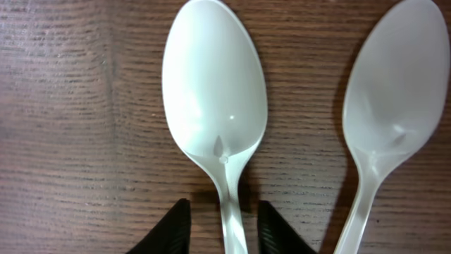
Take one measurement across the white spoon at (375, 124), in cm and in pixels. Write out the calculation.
Actual size ≈ 3.4 cm
Edges: (343, 117), (429, 137)
Apparent size = √((429 − 343)² + (137 − 117)²) = 88 px
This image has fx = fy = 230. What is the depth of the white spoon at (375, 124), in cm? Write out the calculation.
Depth = focal length × actual size / apparent size = 230 × 3.4 / 88 = 8.9 cm
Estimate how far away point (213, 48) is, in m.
0.08
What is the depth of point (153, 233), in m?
0.07
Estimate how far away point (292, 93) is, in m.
0.09
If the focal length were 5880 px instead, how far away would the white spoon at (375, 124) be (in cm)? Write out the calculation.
Depth = focal length × actual size / apparent size = 5880 × 3.4 / 88 = 227.2 cm
